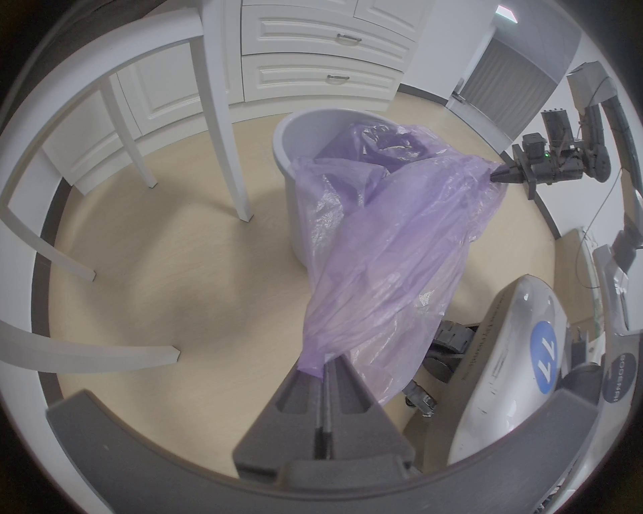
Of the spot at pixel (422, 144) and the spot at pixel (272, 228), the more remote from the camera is the spot at pixel (272, 228).
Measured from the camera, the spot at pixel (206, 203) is 38.4 centimetres away.
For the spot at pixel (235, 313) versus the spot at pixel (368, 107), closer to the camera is the spot at pixel (235, 313).
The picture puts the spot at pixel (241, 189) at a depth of 29.3 centimetres.
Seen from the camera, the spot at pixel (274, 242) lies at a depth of 37.2 centimetres.
